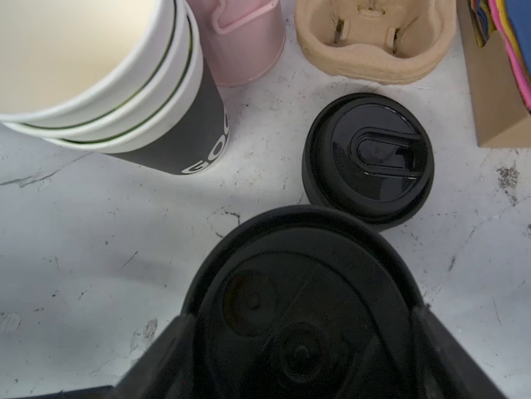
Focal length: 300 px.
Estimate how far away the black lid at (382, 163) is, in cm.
18.7
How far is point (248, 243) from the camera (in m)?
0.101
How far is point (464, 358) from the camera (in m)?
0.069
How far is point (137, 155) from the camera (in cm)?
15.3
